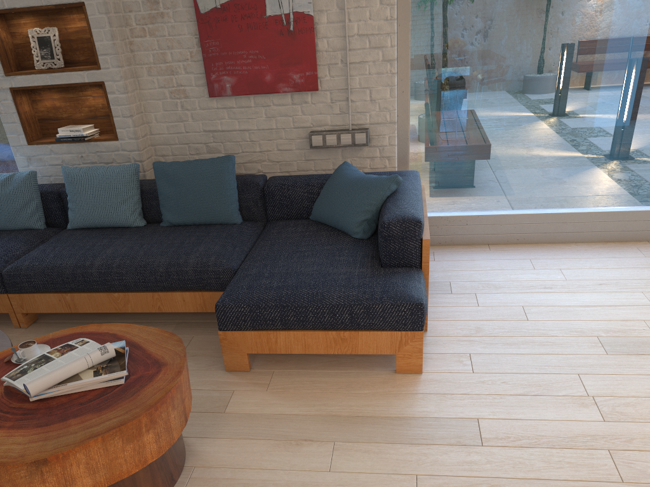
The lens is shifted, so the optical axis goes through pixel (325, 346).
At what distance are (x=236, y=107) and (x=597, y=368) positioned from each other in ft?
9.22

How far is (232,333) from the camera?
2.72 m

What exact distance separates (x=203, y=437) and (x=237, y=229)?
155 cm

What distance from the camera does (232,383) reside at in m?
2.74

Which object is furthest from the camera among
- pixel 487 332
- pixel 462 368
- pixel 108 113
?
pixel 108 113

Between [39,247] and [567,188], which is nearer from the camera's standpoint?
[39,247]

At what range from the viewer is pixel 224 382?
2.76 meters

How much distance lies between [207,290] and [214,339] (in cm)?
28

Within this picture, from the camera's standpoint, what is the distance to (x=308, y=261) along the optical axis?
2.92 m

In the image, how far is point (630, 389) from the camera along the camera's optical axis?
2.48 meters

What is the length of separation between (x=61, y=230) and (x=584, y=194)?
3.66 m

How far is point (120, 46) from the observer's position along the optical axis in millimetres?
3560

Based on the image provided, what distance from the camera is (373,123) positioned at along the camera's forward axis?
12.2ft

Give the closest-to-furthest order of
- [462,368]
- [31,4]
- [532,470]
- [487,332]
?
[532,470] < [462,368] < [487,332] < [31,4]

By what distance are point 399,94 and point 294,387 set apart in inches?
85.7

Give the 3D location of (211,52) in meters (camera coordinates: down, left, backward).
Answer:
(-1.90, 0.73, -3.58)

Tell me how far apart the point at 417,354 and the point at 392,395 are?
9.5 inches

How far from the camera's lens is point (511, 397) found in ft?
8.17

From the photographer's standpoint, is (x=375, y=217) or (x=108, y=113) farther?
(x=108, y=113)

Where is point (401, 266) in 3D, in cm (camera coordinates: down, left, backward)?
(-41, -40, -287)

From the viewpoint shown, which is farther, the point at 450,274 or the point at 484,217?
the point at 484,217

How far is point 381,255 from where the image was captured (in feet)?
9.44

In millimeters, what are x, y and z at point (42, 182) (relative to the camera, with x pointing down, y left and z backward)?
(-1195, 2059, -4038)
